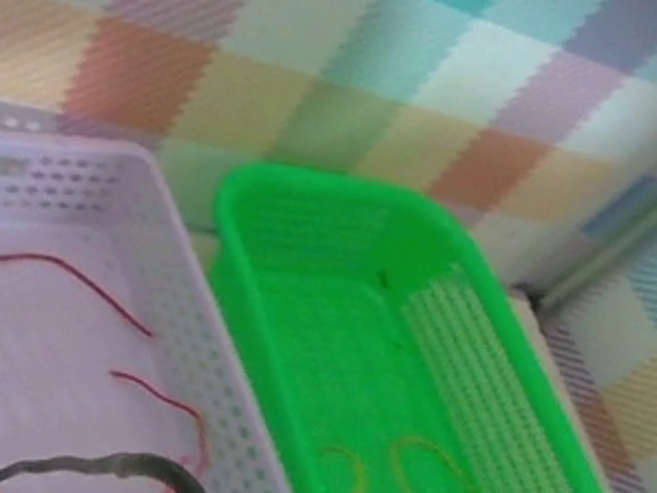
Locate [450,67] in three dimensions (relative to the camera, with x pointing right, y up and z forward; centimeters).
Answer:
(9.1, 13.7, 71.1)

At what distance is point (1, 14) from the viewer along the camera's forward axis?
552mm

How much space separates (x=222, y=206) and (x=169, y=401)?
145 millimetres

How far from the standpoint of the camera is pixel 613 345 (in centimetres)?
96.3

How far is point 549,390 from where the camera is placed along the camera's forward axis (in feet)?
2.308

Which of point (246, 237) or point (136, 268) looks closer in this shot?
point (136, 268)

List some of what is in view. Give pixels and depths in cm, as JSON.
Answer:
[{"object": "green basket", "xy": [273, 239], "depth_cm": 73.0}]

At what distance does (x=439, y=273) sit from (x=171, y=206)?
0.894ft

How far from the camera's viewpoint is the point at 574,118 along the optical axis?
2.634 ft

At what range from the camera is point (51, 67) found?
0.594 m

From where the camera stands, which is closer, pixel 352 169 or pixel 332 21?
pixel 332 21

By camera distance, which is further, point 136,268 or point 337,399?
point 337,399

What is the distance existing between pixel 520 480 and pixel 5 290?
1.379 feet

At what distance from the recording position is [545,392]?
702 millimetres

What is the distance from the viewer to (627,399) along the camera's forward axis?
0.939 metres

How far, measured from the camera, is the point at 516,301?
970 millimetres

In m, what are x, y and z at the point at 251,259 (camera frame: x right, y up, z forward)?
(-0.066, -0.012, 0.731)

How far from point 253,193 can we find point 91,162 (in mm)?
127
